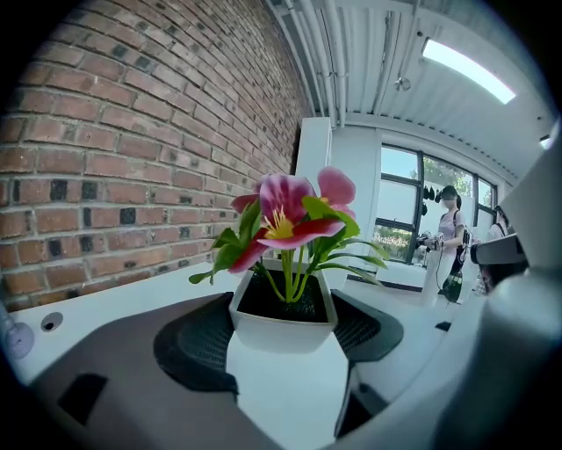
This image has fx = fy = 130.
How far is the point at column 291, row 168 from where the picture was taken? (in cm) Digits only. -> 121.3
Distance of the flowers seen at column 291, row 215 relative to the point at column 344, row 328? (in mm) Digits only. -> 75
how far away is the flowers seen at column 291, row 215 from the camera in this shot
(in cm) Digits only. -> 7.7
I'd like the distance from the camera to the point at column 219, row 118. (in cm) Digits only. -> 40.1
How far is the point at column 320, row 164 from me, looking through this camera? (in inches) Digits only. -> 41.1
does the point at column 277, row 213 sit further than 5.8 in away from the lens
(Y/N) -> N.
